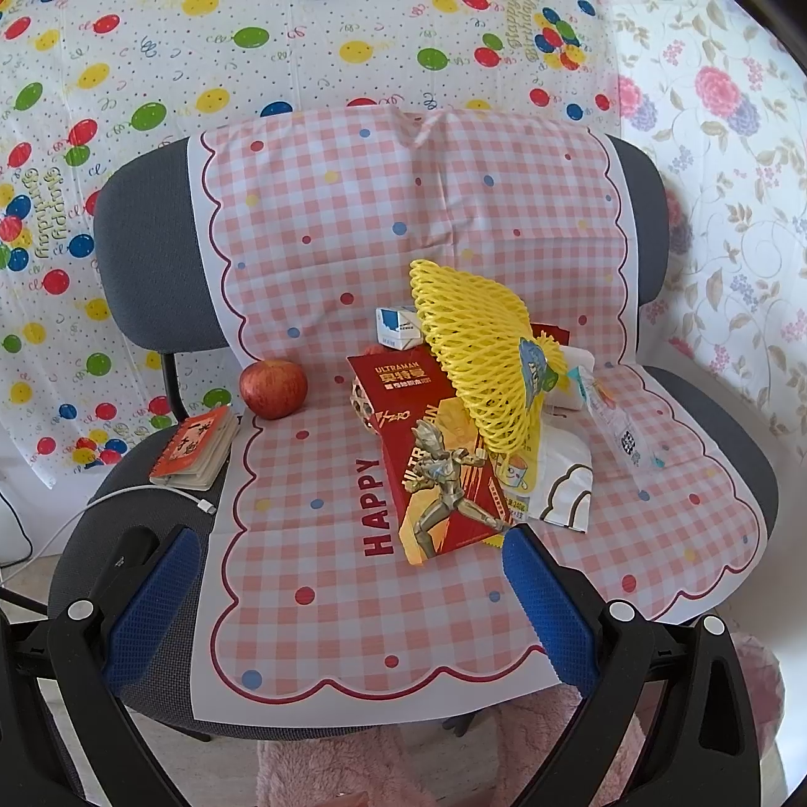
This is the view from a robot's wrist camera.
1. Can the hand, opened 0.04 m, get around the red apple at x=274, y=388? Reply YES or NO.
NO.
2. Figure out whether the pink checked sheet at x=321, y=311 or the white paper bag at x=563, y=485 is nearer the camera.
The white paper bag.
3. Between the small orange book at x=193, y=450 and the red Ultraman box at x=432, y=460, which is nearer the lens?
The red Ultraman box.
